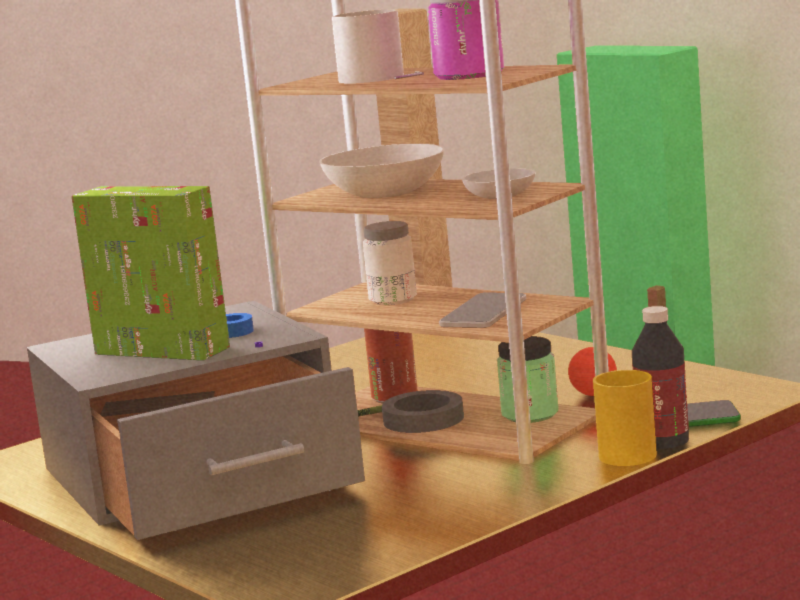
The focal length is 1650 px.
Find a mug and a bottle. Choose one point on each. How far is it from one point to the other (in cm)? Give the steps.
Mug: at (624, 417), depth ≈ 196.3 cm
Bottle: at (665, 377), depth ≈ 200.1 cm
Difference across the image ≈ 7.2 cm
Depth difference = 200.1 - 196.3 = 3.8 cm
Straight-line distance = sqrt(difference across the image^2 + depth difference^2) = sqrt(7.2^2 + 3.8^2) = 8.1 cm
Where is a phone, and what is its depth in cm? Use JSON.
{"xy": [478, 311], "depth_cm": 209.7}
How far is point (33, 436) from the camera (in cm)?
467.9
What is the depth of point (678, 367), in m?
2.01
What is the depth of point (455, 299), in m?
2.20
